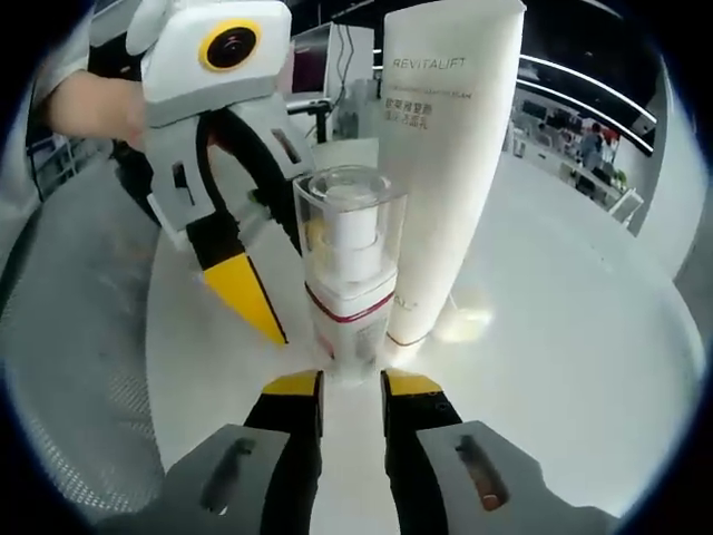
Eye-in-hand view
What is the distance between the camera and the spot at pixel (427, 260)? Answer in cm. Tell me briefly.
8.6cm, roughly.

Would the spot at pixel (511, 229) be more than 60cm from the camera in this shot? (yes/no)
No

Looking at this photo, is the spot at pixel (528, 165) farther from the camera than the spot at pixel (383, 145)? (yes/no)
Yes

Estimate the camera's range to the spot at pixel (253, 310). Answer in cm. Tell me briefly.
Roughly 9.7cm.

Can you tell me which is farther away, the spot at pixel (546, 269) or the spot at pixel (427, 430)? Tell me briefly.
Looks like the spot at pixel (546, 269).

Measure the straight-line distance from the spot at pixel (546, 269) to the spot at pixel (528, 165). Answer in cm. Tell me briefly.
Around 74.6cm, point to point.

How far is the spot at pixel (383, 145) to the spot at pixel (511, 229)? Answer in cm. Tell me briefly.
approx 29.7cm

